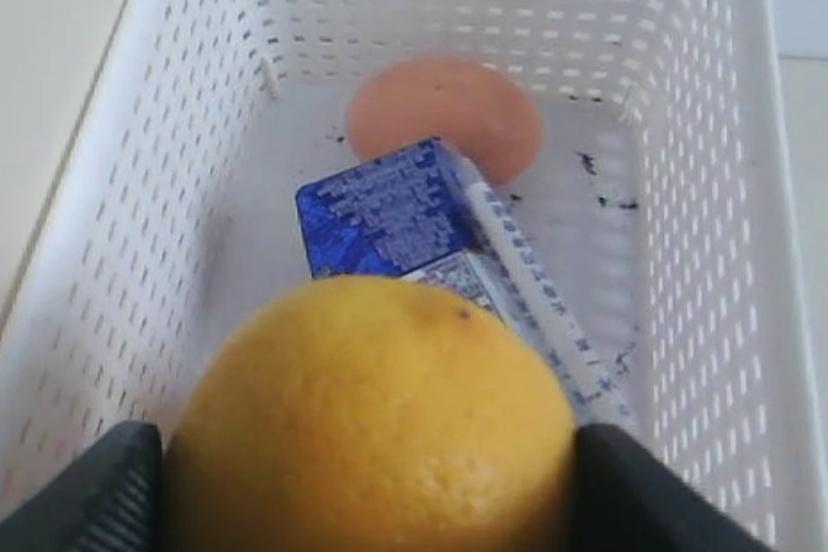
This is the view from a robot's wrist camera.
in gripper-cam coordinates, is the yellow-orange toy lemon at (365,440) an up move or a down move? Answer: up
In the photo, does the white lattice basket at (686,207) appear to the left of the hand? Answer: No
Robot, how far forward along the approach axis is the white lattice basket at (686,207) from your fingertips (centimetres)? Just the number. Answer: 10.9
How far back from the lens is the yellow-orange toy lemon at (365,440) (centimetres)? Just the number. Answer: 9.4
